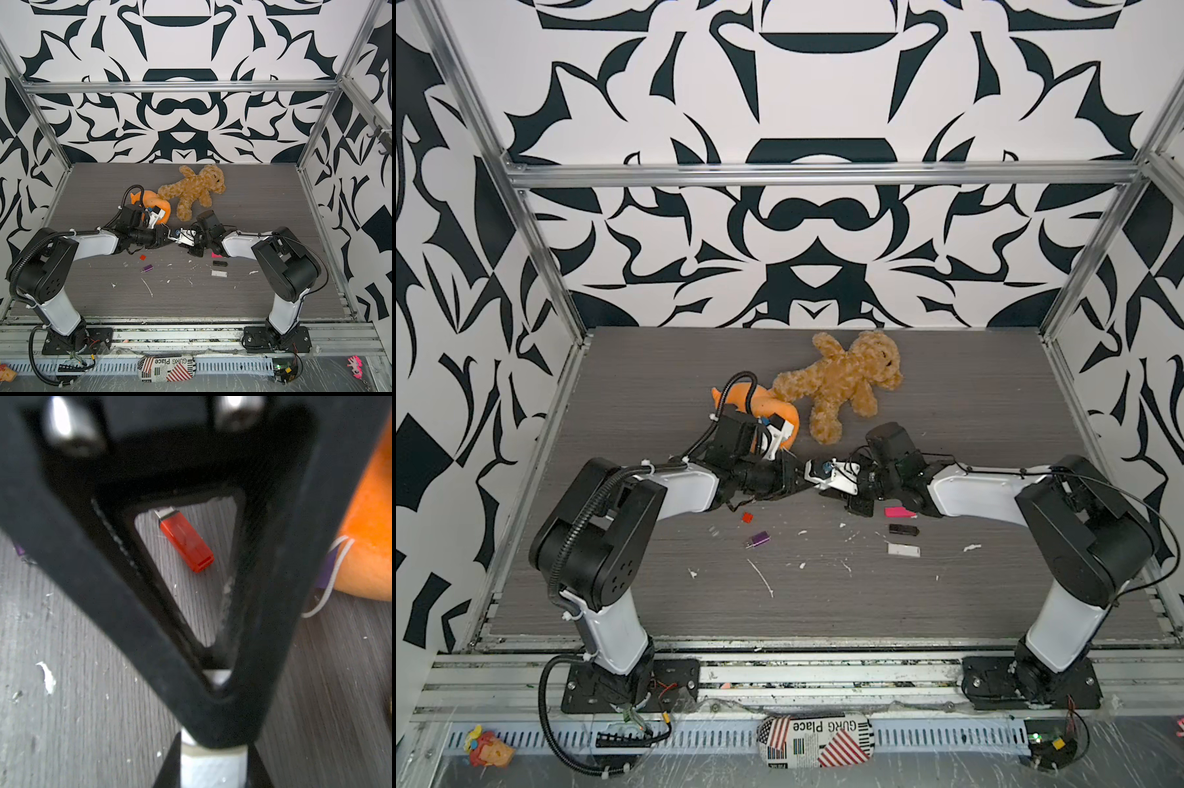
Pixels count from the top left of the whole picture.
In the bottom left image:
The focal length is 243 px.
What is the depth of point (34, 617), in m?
0.129
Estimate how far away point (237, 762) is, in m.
0.064
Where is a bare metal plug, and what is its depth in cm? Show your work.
Location: (186, 541)
Endpoints: (173, 545), (195, 529)
Span in the image = √((195 − 173)² + (545 − 529)²) = 27 px
Actual span ≈ 1.8 cm
Depth = focal length × actual span ÷ span in the image = 243 × 1.8 ÷ 27 = 16.2 cm
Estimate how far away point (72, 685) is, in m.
0.122
